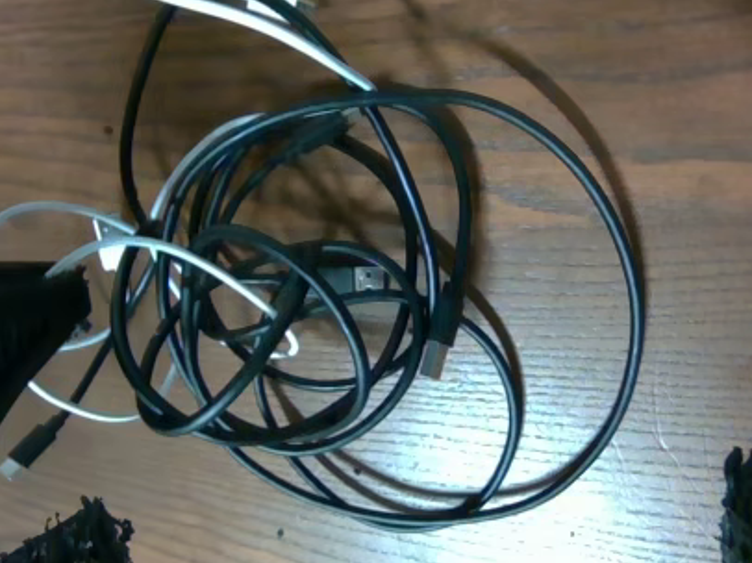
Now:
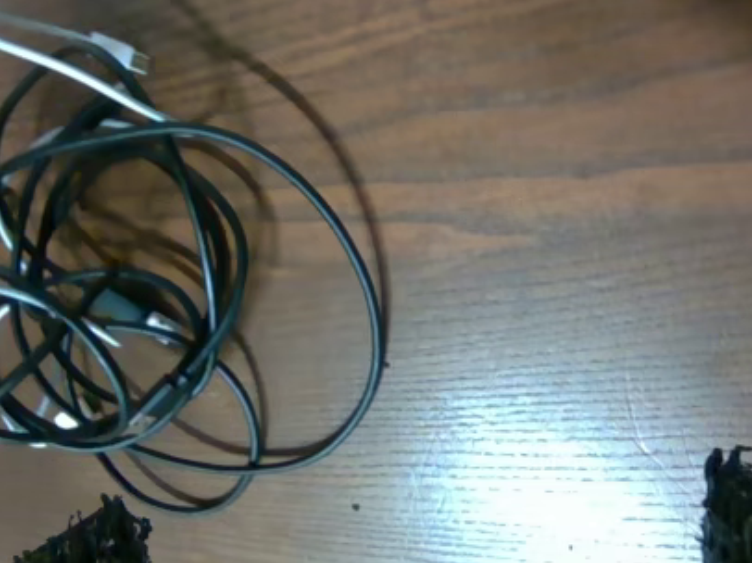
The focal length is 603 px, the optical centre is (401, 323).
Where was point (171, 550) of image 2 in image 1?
[159, 496]
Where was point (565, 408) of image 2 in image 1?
[588, 395]
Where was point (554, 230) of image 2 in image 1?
[605, 213]
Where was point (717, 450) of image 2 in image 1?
[738, 449]
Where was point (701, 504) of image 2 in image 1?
[717, 503]
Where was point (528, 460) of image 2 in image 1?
[543, 442]
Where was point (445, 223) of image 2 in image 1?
[493, 192]
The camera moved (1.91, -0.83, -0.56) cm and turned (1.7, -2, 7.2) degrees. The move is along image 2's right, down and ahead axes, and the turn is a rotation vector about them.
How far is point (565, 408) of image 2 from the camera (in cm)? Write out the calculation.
Match in image 1: (588, 395)
Lens distortion: small
Without the rotation = (588, 395) rotated by (-1.7, 2, -7.2) degrees = (621, 388)
Parallax in x = 621 − 565 = 56 px
Pixels from centre = 621 − 401 = 220 px
Depth = (focal length × move right − pixels from centre × move ahead) ÷ parallax = (603 × 1.91 − 220 × (-0.56)) ÷ 56 = (1151.73 − (-123.2)) ÷ 56 = 1274.93 ÷ 56 = 22.8 cm
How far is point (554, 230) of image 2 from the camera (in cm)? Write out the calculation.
Match in image 1: (605, 213)
Lens distortion: small
Without the rotation = (605, 213) rotated by (-1.7, 2, -7.2) degrees = (613, 204)
Parallax in x = 613 − 554 = 59 px
Pixels from centre = 613 − 401 = 212 px
Depth = (focal length × move right − pixels from centre × move ahead) ÷ parallax = (603 × 1.91 − 212 × (-0.56)) ÷ 59 = (1151.73 − (-118.72)) ÷ 59 = 1270.45 ÷ 59 = 21.5 cm
